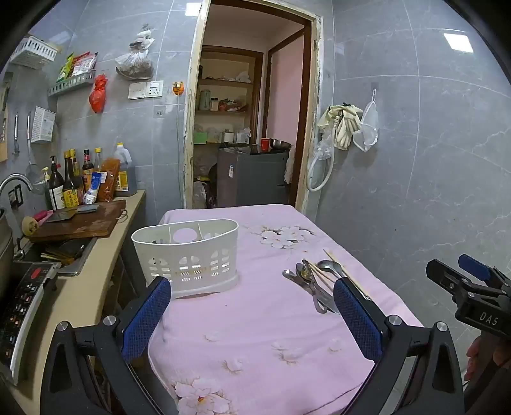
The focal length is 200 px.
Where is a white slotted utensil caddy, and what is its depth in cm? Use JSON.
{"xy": [186, 257], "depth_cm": 30.2}
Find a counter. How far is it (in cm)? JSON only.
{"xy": [95, 271], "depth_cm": 33.5}
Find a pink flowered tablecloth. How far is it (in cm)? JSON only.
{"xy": [255, 319], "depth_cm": 30.7}
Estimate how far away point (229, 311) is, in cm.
32.1
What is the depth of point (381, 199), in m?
0.805
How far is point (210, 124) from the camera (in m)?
2.058
